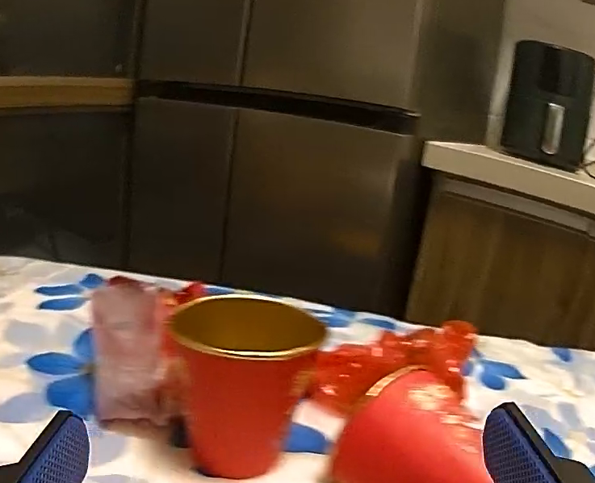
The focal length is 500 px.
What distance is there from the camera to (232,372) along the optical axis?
0.698 ft

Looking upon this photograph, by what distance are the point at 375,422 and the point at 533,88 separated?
1082 mm

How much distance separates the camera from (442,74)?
0.906 meters

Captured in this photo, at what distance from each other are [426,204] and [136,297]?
791mm

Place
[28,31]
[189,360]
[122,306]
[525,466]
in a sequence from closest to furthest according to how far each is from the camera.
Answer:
[525,466] < [189,360] < [122,306] < [28,31]

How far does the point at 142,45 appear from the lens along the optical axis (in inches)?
44.43

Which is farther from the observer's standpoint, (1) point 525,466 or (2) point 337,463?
(2) point 337,463

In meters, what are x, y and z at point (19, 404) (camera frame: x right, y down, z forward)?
(-0.170, 0.097, 0.253)

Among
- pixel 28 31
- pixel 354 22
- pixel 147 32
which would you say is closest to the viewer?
pixel 354 22

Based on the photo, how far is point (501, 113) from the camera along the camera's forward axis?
133.4cm

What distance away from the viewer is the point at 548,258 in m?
0.834

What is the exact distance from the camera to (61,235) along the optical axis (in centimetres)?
119.4

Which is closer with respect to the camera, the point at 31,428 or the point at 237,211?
the point at 31,428

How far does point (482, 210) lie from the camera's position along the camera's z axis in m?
0.890

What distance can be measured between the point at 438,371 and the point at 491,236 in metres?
0.667

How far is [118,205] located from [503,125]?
1053 mm

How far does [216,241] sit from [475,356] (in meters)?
0.749

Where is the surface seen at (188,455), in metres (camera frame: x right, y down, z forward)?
(-0.061, 0.118, 0.251)

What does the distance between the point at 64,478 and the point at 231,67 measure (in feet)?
3.241

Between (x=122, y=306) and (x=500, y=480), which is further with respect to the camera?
(x=122, y=306)

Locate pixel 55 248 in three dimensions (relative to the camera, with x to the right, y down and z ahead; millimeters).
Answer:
(-639, 11, 1191)

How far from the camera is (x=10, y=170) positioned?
1001 mm

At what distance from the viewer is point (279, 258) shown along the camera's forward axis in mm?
1007
